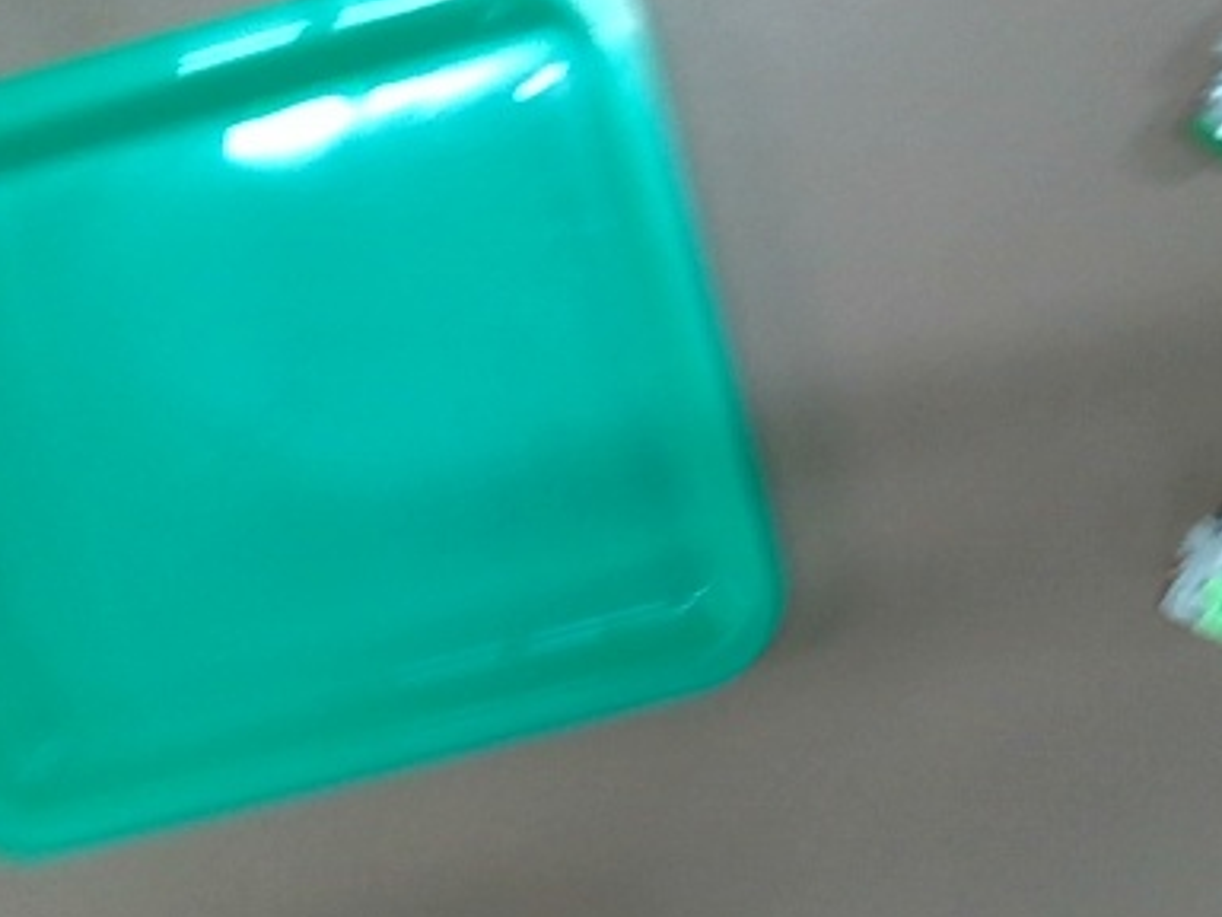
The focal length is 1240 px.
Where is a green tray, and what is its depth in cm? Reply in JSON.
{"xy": [714, 374], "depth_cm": 43.1}
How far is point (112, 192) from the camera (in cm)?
42.6
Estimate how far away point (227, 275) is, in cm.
43.6
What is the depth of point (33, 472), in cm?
45.4
